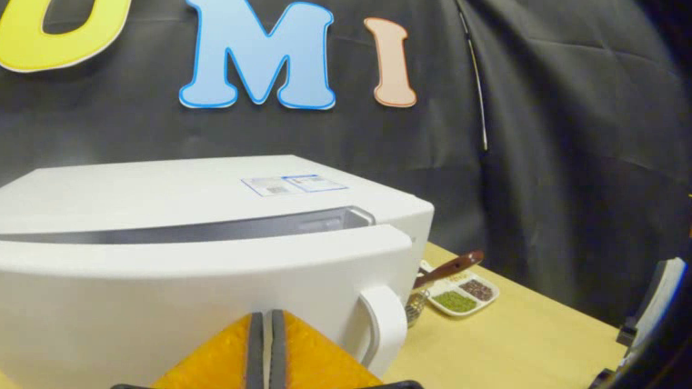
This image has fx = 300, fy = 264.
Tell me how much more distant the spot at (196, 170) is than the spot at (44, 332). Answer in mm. 227
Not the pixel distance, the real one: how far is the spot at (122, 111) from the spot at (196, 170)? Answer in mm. 268
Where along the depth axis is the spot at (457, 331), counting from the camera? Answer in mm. 438
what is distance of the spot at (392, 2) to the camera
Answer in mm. 778
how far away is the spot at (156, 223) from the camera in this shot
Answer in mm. 157
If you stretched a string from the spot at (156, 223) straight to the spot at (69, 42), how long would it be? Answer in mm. 495
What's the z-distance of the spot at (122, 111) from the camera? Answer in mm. 384
